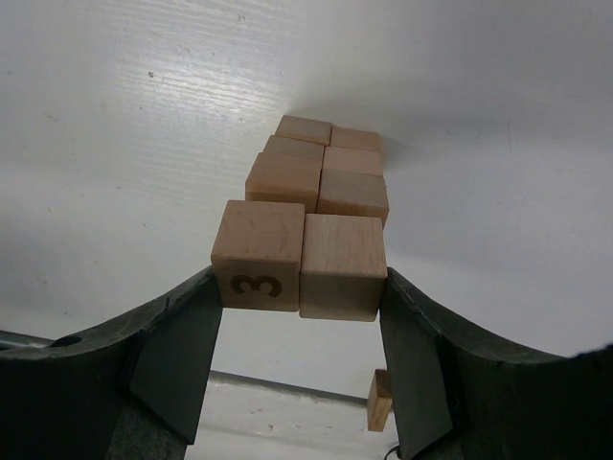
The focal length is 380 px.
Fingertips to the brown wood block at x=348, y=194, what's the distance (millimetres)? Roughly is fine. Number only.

40

